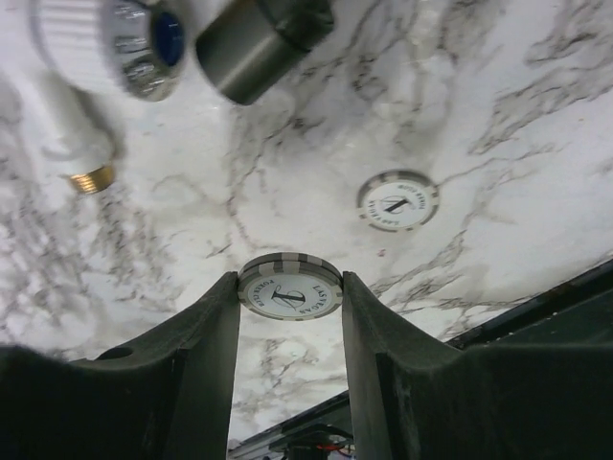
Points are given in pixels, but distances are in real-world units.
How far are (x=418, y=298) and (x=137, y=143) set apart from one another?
7.67 inches

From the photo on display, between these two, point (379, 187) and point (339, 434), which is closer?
point (379, 187)

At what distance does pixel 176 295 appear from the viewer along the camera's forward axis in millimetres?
287

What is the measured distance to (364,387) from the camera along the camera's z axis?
0.098 m

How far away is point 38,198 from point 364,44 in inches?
7.97

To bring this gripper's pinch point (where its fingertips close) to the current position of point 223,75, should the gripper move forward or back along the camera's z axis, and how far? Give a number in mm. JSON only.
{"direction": "back", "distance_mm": 30}

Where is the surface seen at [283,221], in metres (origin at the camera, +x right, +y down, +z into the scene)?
(-0.015, -0.006, 0.210)

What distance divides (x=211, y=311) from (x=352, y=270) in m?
0.147

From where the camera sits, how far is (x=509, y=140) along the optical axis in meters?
0.157

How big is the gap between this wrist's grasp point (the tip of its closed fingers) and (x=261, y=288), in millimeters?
16

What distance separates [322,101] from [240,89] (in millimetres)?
41

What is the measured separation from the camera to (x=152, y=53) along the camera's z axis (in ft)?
0.365

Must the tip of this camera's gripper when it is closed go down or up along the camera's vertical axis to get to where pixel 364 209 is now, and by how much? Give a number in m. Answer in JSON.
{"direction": "up", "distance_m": 0.031}

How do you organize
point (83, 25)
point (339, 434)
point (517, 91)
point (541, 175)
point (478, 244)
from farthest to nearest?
point (339, 434) → point (478, 244) → point (541, 175) → point (517, 91) → point (83, 25)

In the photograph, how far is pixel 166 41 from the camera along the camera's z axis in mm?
115

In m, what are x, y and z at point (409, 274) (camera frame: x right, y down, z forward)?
(0.063, 0.027, 0.236)

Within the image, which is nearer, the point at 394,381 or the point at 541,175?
the point at 394,381

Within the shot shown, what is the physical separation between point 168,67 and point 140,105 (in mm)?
53

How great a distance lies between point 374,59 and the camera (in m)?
0.138

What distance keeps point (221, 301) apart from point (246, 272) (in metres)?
0.025

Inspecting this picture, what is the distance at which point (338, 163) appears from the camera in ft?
0.576

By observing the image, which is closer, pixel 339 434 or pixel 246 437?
pixel 339 434

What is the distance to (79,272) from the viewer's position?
276mm

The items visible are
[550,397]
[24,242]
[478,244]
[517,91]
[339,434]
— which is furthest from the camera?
[339,434]

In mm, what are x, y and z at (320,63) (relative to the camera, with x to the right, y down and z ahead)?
(4, -63, 141)

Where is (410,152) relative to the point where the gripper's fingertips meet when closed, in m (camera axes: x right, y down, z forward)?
(0.051, -0.055, 0.018)

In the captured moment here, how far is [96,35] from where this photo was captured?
103 millimetres
